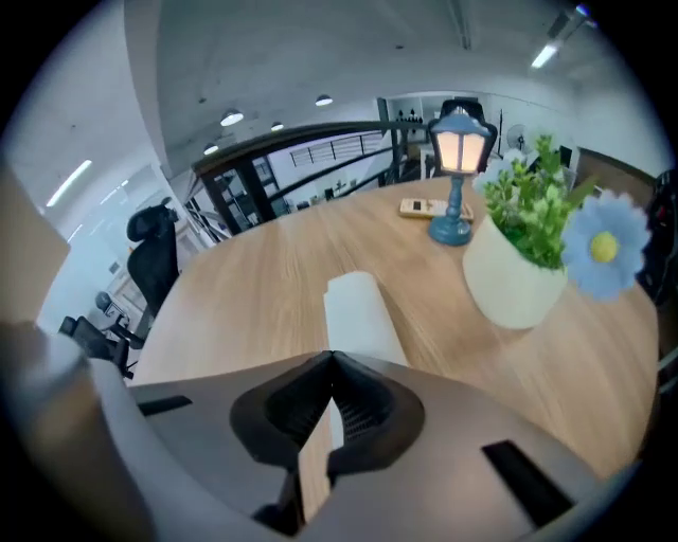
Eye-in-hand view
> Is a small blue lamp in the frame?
yes
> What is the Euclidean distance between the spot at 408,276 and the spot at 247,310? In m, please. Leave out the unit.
0.237
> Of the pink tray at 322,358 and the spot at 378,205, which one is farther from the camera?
not found
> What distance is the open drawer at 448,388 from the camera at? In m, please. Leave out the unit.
not in frame
